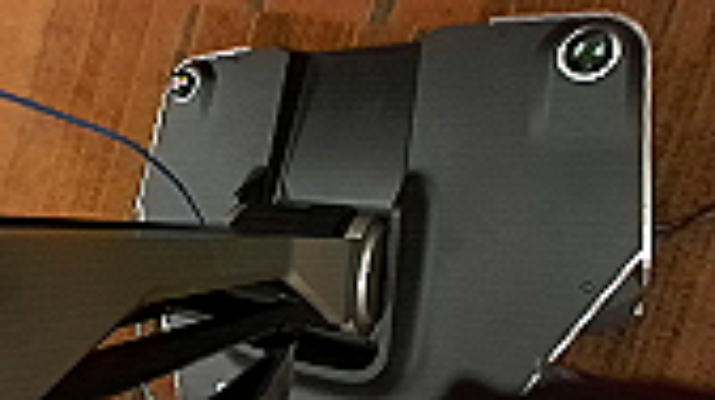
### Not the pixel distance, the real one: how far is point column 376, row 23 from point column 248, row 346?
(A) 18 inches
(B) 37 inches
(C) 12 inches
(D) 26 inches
(D)

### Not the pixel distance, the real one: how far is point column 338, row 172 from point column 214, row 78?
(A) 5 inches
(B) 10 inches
(B)

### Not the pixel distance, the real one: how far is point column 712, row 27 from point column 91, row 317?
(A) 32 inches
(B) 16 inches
(A)

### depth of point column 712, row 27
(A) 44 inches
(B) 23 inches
(B)

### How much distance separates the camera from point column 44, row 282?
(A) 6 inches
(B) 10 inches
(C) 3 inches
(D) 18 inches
(A)

